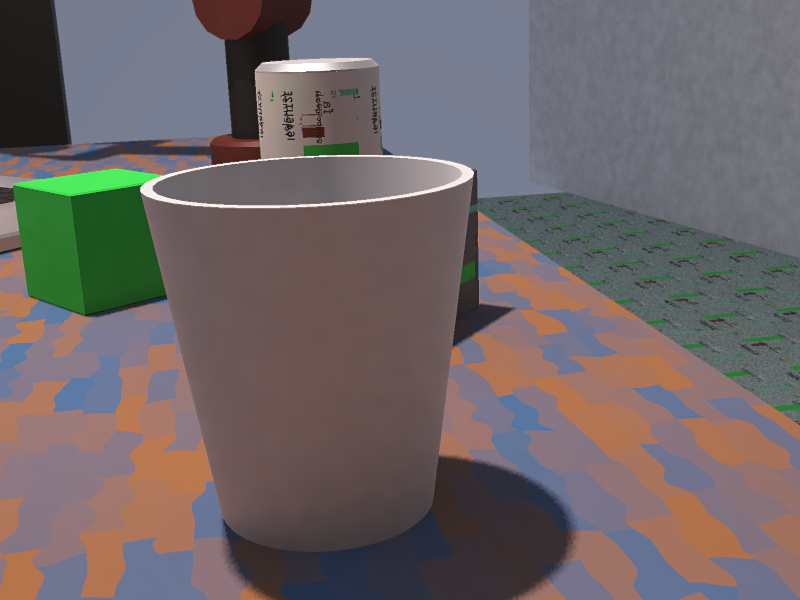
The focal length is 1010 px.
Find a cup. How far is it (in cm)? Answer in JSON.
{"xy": [316, 335], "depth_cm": 24.0}
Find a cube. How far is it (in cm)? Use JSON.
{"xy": [88, 241], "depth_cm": 48.2}
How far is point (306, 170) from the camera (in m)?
0.31
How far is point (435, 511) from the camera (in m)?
0.28
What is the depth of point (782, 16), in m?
3.64
